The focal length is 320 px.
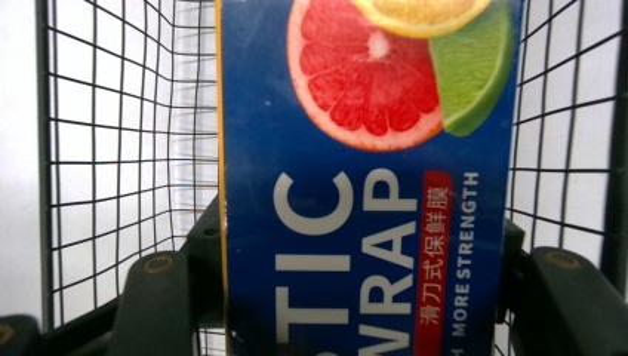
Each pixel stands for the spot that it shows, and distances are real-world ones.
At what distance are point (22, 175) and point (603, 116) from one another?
29.8 cm

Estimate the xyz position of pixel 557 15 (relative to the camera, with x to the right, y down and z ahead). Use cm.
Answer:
(10.3, -6.8, 13.5)

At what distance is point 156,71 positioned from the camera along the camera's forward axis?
16.3 cm

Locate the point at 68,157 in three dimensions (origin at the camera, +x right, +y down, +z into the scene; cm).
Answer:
(-13.9, -1.1, 18.1)

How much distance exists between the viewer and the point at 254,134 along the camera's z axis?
0.052m

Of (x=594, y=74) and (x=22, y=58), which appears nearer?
(x=594, y=74)

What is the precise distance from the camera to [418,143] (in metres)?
0.051

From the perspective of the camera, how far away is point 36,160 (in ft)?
0.607

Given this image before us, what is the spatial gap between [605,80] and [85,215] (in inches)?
10.34

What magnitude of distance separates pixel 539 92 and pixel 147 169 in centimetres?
19.3

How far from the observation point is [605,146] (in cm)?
13.5

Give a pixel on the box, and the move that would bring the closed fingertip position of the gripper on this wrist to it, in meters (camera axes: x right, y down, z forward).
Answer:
(362,184), offset (-0.001, -0.005, -0.060)

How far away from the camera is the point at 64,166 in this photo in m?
0.182

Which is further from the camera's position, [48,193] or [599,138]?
[599,138]

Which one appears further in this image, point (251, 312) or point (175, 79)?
point (175, 79)

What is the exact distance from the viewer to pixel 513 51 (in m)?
0.049

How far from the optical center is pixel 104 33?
0.566 ft

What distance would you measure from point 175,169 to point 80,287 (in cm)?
9.3
